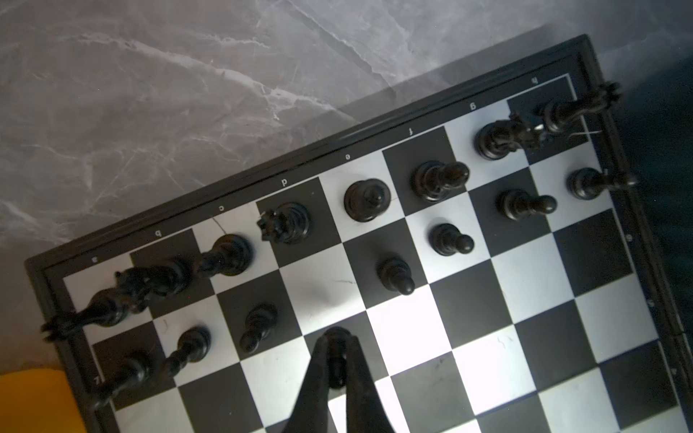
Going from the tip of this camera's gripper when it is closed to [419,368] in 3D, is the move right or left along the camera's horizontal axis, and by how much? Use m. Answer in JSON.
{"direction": "right", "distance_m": 0.045}

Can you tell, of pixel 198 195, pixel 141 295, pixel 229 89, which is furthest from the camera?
pixel 229 89

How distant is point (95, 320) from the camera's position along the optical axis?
11.4 cm

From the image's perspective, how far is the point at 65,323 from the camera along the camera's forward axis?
102mm

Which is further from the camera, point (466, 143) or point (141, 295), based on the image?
point (466, 143)

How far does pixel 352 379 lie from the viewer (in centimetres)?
7.1

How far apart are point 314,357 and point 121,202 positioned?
0.150 metres

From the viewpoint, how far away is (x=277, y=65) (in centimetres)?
14.8

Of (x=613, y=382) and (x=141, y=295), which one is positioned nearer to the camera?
(x=141, y=295)

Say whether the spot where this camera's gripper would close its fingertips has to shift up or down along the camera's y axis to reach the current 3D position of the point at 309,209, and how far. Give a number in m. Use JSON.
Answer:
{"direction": "up", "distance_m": 0.052}

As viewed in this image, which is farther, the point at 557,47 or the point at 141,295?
the point at 557,47

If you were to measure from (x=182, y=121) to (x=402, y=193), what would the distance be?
0.137 metres

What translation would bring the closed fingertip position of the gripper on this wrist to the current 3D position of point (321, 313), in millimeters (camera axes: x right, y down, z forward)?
(-8, -1, 34)

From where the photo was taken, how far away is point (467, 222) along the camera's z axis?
129mm

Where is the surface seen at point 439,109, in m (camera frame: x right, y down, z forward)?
(0.054, -0.051, 0.129)

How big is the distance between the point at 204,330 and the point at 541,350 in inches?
7.09

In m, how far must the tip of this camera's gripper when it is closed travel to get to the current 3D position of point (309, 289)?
0.039

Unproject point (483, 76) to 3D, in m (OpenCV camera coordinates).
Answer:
(0.077, -0.067, 0.128)

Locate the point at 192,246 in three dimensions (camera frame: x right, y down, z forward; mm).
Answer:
(-77, 17, 128)

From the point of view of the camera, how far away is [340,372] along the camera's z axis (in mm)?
82

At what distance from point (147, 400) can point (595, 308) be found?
24.4 centimetres

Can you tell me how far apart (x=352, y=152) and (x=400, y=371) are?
0.112 meters

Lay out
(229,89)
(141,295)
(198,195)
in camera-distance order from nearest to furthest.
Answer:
1. (141,295)
2. (198,195)
3. (229,89)

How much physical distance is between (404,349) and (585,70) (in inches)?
6.62

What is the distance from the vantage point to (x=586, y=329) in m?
0.131

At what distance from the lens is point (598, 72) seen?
0.128m

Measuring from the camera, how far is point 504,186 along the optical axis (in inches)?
5.09
